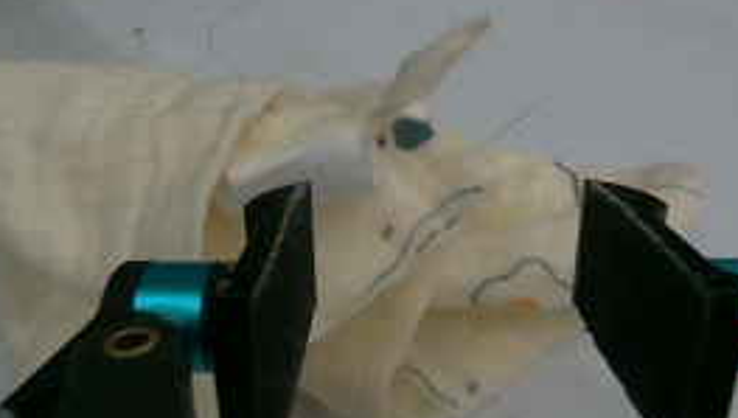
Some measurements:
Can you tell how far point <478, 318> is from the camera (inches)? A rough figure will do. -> 7in
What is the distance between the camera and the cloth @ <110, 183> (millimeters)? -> 136mm
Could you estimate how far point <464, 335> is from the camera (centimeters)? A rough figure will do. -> 18cm
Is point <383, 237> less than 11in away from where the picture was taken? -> yes
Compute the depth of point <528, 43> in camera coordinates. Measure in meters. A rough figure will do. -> 0.27m
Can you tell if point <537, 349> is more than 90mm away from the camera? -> yes
